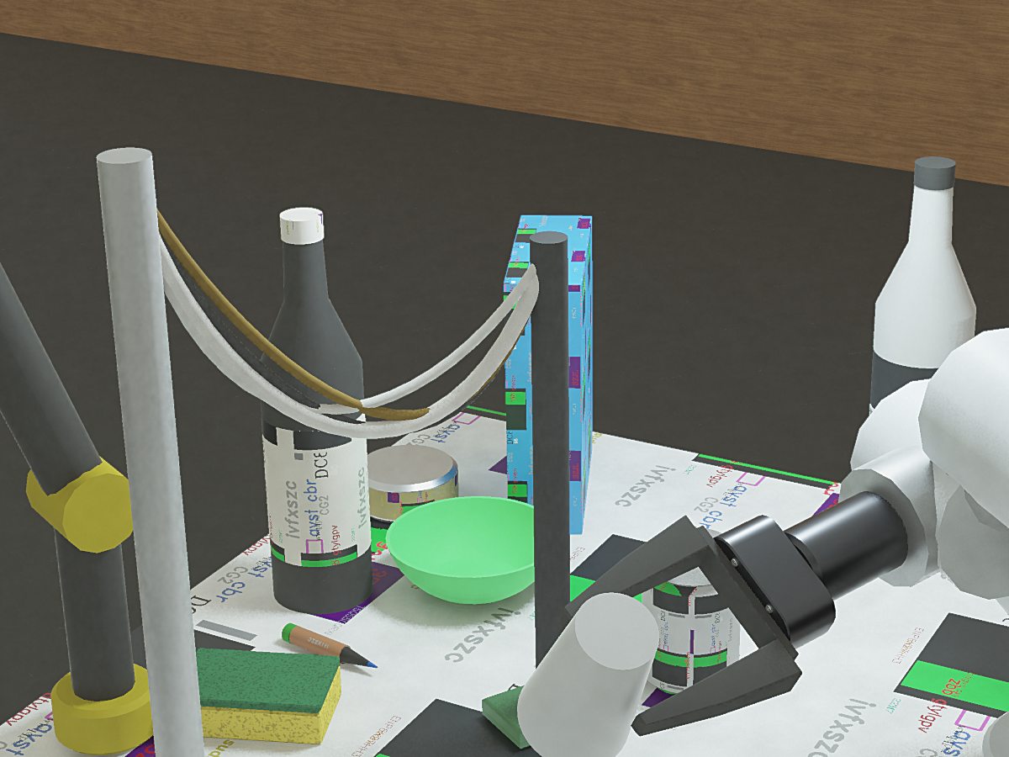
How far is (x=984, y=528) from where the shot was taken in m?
1.23

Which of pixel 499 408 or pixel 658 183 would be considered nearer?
pixel 499 408

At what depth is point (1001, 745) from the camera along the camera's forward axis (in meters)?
1.30

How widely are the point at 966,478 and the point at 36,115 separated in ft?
16.35

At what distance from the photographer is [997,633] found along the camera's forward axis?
1.50 meters

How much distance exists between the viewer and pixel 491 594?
1520mm

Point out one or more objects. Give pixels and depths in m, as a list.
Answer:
- sponge (267, 695): 1.381 m
- cup (590, 680): 1.108 m

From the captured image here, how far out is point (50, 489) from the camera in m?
1.31

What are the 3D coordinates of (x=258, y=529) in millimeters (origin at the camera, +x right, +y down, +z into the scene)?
(-413, 253, 3465)

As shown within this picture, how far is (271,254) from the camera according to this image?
4730 mm

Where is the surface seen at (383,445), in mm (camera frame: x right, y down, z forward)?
(-220, 122, 3765)

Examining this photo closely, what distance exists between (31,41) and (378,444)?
3381 millimetres

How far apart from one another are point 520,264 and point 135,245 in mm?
537

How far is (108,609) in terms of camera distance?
4.422 ft

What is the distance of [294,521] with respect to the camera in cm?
151.5

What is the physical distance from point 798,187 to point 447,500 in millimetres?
3629

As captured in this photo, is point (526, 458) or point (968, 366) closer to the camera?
point (968, 366)

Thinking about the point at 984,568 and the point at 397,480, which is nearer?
the point at 984,568
